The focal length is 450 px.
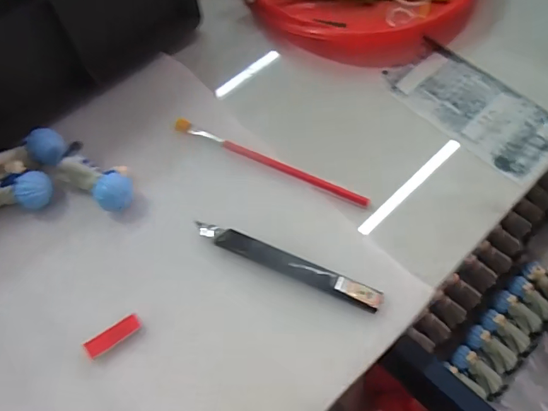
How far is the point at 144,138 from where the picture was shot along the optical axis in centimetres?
36.8

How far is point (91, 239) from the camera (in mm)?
330

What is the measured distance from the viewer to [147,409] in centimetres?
27.8

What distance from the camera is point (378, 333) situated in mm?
291

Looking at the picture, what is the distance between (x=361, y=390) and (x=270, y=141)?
2.547ft

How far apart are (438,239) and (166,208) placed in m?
0.200

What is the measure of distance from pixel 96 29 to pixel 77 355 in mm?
246

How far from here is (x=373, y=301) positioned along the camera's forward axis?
0.296 meters

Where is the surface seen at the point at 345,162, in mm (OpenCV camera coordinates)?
(58, -35, 366)

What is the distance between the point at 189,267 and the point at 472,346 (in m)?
0.361

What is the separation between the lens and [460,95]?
0.395 meters

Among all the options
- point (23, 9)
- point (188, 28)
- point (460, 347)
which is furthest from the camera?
point (460, 347)

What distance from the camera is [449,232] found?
32.6 cm

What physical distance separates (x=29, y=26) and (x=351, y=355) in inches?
12.57

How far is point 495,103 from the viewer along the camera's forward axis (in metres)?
0.389

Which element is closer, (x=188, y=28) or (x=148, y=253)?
(x=148, y=253)

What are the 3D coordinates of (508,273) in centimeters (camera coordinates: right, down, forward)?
(27.9, 8.1, 53.6)

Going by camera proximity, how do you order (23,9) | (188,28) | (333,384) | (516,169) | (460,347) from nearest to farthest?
(333,384), (23,9), (516,169), (188,28), (460,347)

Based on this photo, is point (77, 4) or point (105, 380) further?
point (77, 4)

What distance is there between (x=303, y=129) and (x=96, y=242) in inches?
7.37

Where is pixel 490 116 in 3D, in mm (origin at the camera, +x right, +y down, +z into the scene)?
(183, -75, 383)

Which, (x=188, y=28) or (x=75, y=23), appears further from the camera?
(x=188, y=28)

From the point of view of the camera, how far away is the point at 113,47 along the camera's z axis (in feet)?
1.242
